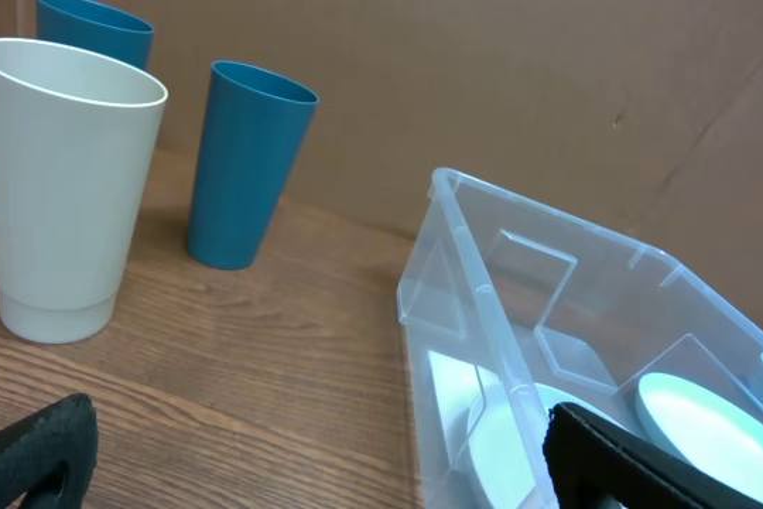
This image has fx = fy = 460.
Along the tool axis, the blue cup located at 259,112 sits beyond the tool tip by 28.1 centimetres.
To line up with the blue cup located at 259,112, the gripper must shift left.
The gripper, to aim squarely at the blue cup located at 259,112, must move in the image up.
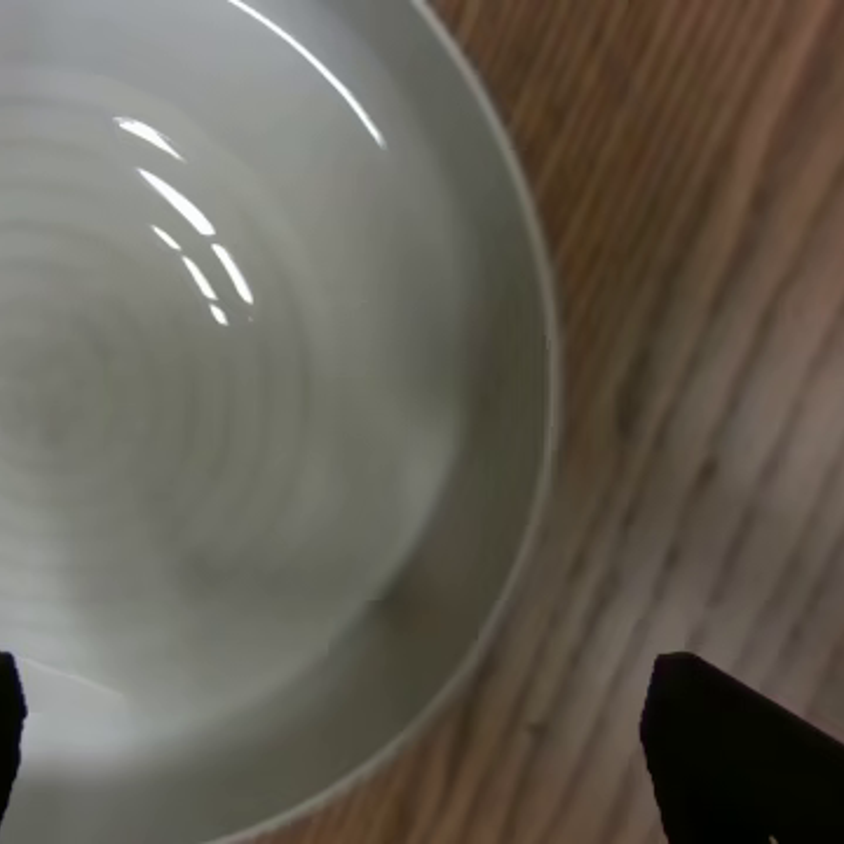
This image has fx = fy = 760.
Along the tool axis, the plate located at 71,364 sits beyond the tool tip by 6.6 centimetres.
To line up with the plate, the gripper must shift left.
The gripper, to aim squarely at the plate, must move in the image up.
